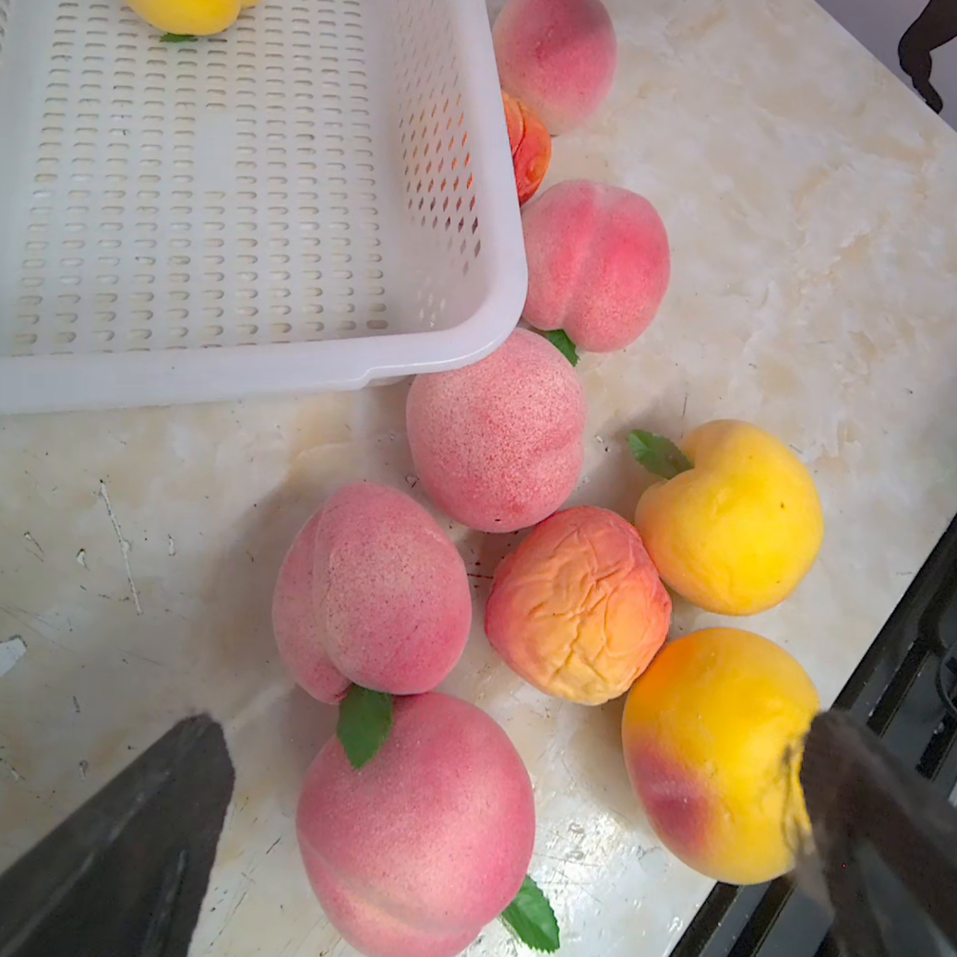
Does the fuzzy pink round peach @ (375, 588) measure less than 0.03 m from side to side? Nope
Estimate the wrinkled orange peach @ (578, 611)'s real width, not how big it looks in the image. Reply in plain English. In reality, the wrinkled orange peach @ (578, 611) is 0.067 m wide.
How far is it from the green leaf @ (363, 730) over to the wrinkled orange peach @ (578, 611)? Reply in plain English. A straight line from the green leaf @ (363, 730) to the wrinkled orange peach @ (578, 611) would be 0.084 m long.
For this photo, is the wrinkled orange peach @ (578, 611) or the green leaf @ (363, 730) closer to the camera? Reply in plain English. Between the green leaf @ (363, 730) and the wrinkled orange peach @ (578, 611), the nearer to the camera turns out to be the green leaf.
